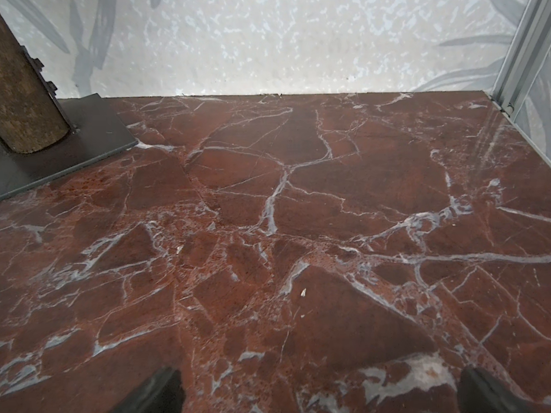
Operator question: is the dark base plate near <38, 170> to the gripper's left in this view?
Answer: yes
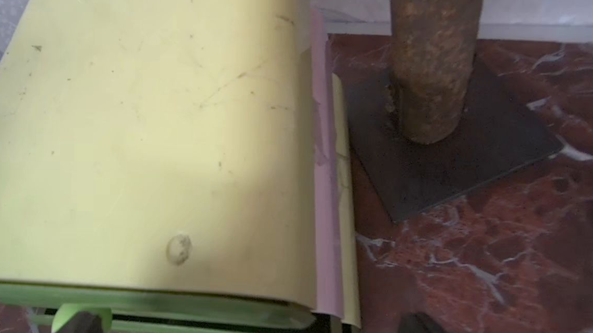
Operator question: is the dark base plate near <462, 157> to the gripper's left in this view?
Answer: no
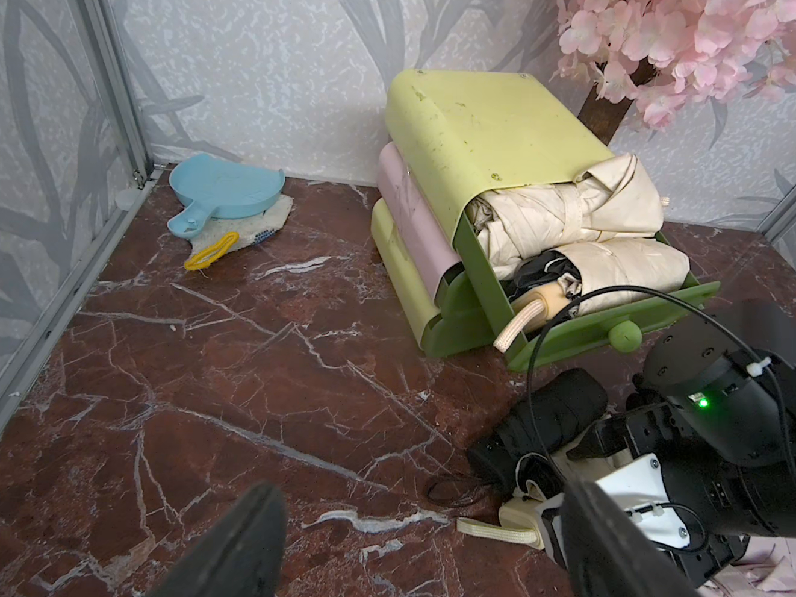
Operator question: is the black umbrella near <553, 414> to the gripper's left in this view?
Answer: no
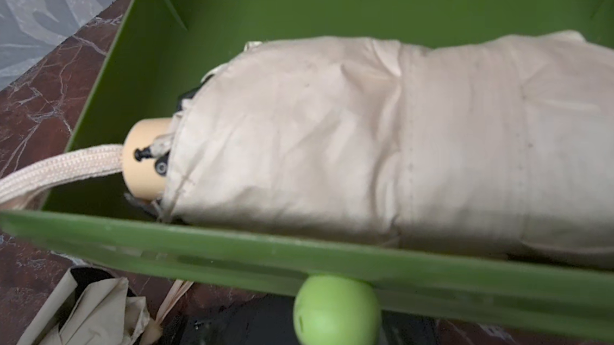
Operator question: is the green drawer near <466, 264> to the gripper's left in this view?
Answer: no
